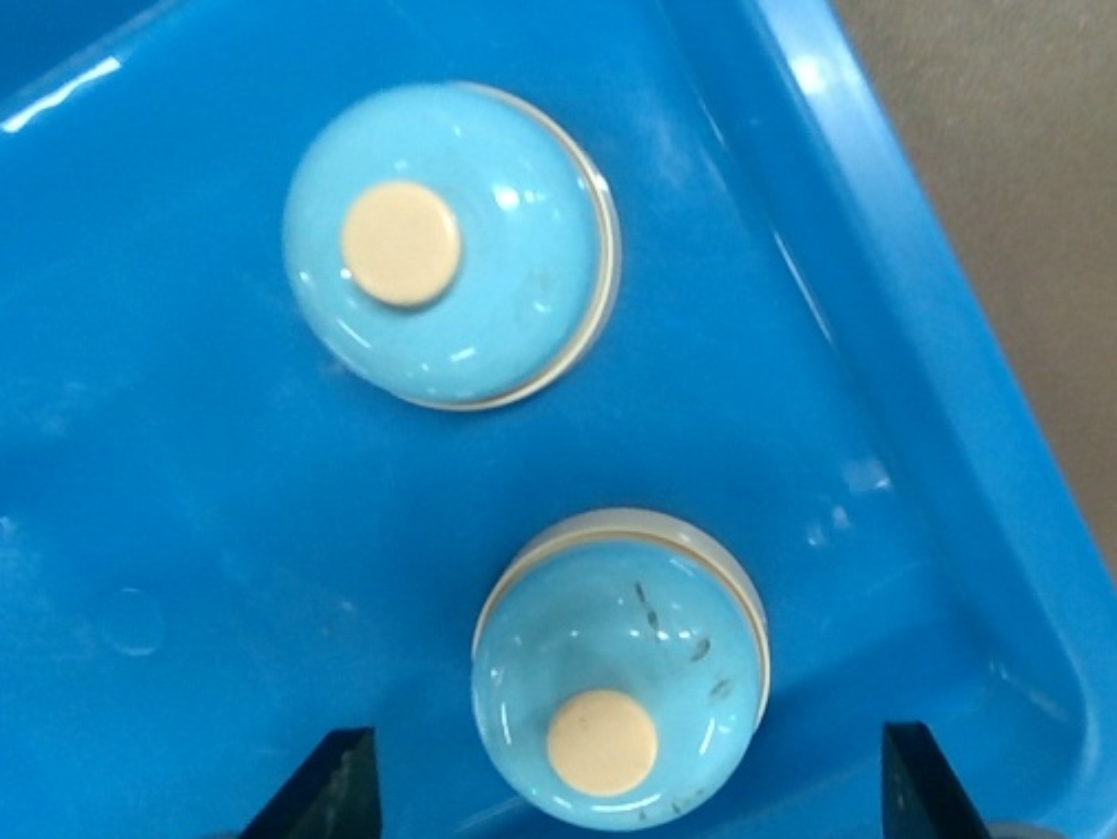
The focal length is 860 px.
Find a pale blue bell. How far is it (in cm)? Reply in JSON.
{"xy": [620, 665], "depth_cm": 15.7}
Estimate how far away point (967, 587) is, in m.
0.188
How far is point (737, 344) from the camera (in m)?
0.186
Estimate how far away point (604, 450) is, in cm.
19.1
